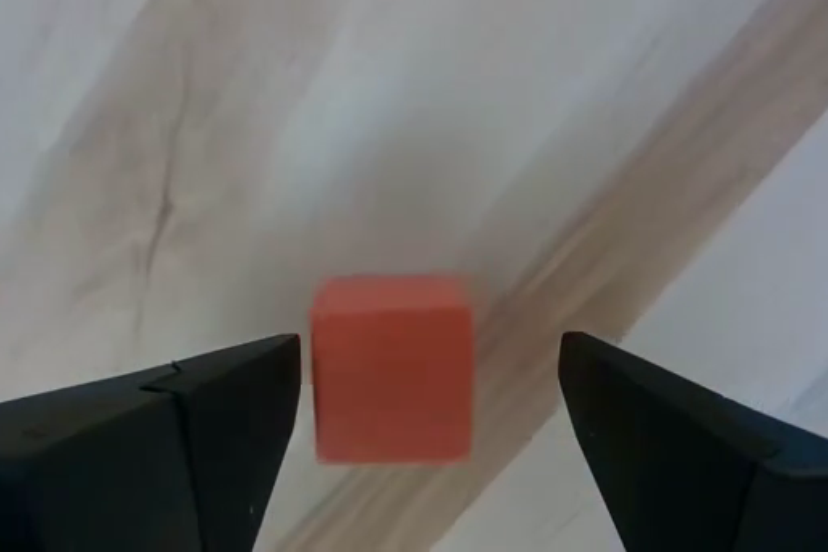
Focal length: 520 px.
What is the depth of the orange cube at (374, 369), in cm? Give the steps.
Real size ≈ 3.0 cm
Edges: (311, 369), (473, 369)
Apparent size = 473 - 311 = 162 px
Depth = focal length · real size / apparent size = 520 · 3.0 / 162 = 9.6 cm
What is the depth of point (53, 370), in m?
0.133
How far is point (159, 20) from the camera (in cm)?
11.6
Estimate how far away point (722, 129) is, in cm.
11.8
